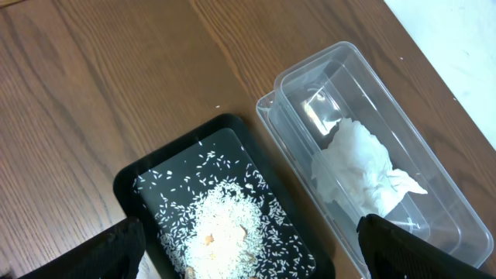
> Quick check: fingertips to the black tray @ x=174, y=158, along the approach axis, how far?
0.248m
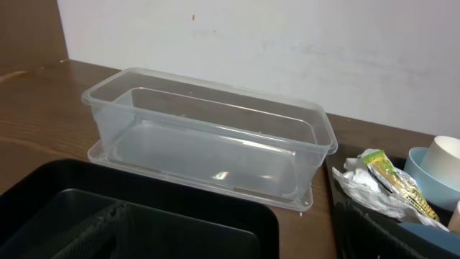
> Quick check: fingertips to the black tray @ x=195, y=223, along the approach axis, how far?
0.125m
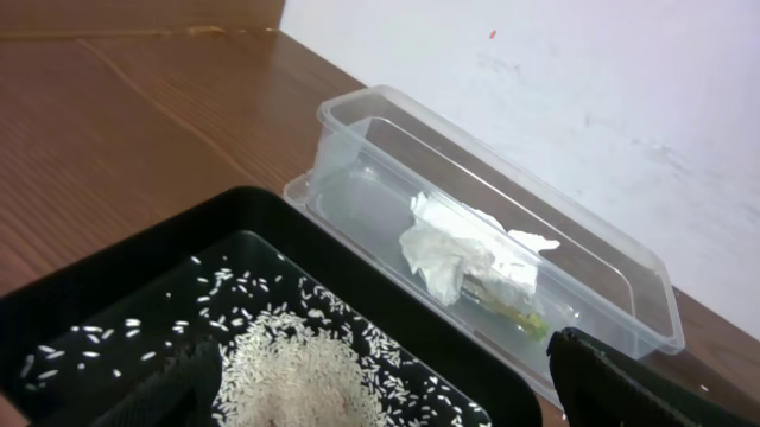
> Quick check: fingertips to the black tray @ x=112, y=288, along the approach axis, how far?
0.119m
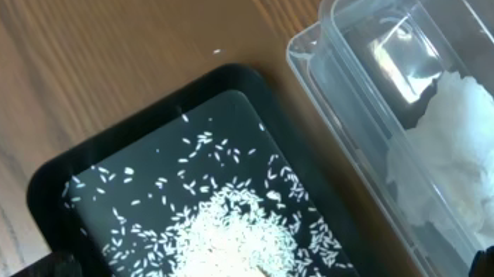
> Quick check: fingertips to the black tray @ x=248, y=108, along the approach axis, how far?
0.280m
